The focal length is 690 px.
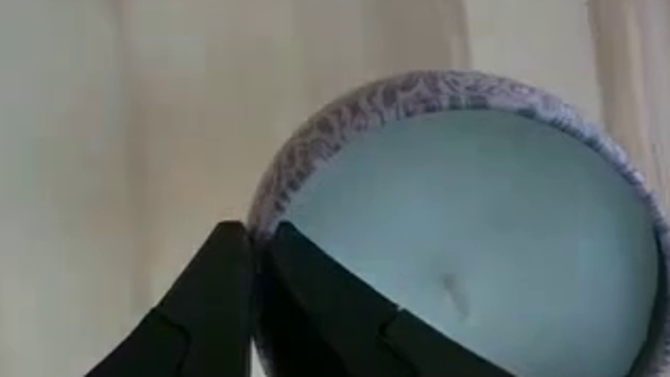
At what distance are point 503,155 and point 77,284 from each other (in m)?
0.118

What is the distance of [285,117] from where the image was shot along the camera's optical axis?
18.2cm

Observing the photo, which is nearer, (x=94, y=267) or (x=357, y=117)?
(x=357, y=117)

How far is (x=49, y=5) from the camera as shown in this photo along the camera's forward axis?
16.9 centimetres

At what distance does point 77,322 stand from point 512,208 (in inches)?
4.71

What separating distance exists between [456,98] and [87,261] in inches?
4.41

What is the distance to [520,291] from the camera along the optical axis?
122 millimetres

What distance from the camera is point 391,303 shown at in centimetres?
8.1

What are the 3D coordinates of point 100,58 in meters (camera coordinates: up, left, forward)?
(0.034, 0.061, 0.173)

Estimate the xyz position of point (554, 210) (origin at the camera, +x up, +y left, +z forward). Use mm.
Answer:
(-3, -34, 121)

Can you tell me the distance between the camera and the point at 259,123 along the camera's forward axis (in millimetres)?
181

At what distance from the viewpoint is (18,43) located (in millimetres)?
169

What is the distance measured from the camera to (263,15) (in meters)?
0.178

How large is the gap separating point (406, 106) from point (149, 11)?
91 mm

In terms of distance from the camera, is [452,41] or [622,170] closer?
[622,170]

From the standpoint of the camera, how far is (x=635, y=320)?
12.6 centimetres

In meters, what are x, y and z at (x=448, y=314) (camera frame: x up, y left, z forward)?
(-0.020, -0.018, 0.119)

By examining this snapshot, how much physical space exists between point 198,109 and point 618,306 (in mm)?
105

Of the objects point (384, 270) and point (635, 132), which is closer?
point (384, 270)

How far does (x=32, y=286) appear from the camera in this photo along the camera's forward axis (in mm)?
177

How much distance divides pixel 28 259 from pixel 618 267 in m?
0.137
